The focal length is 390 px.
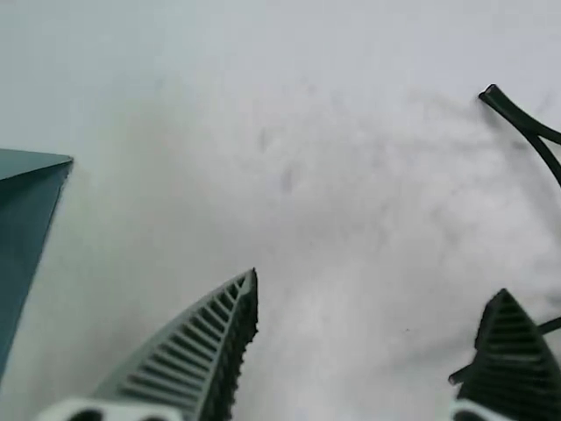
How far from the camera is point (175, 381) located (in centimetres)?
8.3

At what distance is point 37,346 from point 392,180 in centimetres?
18.3

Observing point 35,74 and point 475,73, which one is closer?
point 475,73

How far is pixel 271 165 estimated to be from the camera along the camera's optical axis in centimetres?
19.6

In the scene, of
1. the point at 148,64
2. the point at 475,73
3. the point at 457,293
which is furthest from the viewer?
the point at 148,64

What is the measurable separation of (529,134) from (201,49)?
172mm

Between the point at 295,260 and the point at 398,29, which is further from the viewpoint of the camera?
the point at 398,29

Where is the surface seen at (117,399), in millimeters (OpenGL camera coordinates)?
(-32, -37, -78)

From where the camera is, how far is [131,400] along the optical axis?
78 millimetres

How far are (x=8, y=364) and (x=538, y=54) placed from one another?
0.296 meters

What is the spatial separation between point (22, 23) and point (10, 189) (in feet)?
0.375

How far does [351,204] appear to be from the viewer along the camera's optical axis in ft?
0.611

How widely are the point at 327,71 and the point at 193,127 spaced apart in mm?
76

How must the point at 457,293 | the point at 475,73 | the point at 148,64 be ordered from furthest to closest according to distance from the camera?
the point at 148,64 > the point at 475,73 > the point at 457,293

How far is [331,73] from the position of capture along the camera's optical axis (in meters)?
0.207

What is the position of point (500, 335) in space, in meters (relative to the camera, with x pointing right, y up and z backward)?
(0.053, -0.030, -0.097)

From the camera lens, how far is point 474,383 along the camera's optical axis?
0.087m

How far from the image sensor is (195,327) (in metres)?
0.096

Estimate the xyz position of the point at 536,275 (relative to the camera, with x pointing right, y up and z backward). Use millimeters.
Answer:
(108, -27, -169)

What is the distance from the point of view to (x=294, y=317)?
175mm

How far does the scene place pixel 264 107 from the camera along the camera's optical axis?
8.09 inches

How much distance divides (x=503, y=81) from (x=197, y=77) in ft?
0.511
